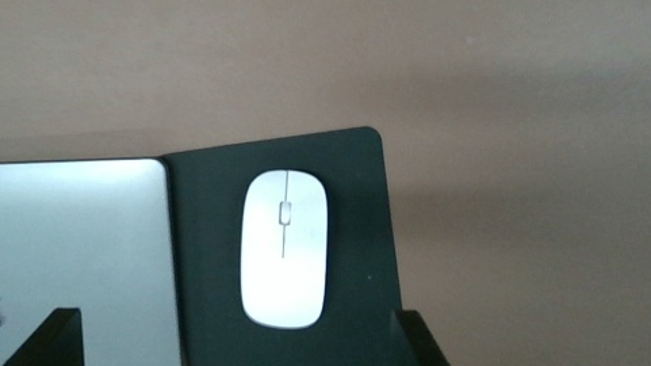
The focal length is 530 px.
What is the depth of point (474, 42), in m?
0.35
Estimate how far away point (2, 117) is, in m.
0.39
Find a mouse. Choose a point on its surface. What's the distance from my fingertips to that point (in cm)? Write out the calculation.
Where the fingertips would meet: pixel (236, 337), depth ≈ 16.4 cm
Mouse: pixel (284, 220), depth ≈ 35.7 cm
Ahead = object depth - fingertip depth = 35.7 - 16.4 = 19.3 cm
Right of the fingertips ≈ 2.1 cm
Down from the fingertips ≈ -0.7 cm
Distance = √(ahead² + right² + down²) = √(19.3² + 2.1² + (-0.7)²) = 19.4 cm
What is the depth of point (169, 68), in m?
0.37
